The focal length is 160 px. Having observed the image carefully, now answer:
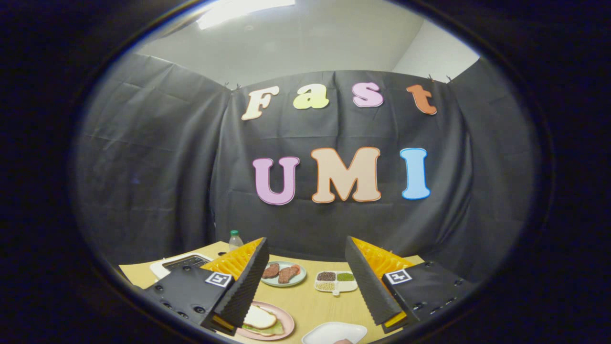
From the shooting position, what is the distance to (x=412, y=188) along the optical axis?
689mm

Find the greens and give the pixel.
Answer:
(270, 330)

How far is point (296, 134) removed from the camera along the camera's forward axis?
0.882 metres

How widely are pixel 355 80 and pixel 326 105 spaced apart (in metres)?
0.347

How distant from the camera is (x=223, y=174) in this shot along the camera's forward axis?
0.942 meters

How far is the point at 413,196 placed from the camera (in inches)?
26.78

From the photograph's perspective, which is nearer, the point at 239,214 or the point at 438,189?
the point at 438,189

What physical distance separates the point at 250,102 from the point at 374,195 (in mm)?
1137

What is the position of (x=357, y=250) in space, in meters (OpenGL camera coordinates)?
(0.039, -0.068, -0.110)

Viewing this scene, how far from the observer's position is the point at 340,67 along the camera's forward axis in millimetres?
1069

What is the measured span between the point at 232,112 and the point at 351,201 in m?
1.124

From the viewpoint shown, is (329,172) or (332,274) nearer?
(332,274)

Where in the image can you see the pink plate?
(288, 323)

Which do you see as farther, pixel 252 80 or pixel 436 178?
pixel 252 80

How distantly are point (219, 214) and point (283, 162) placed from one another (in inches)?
23.46

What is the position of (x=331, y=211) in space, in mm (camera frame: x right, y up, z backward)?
(115, -199, -780)

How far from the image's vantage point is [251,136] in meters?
0.959

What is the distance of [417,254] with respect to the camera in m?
0.599

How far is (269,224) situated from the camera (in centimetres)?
84.5
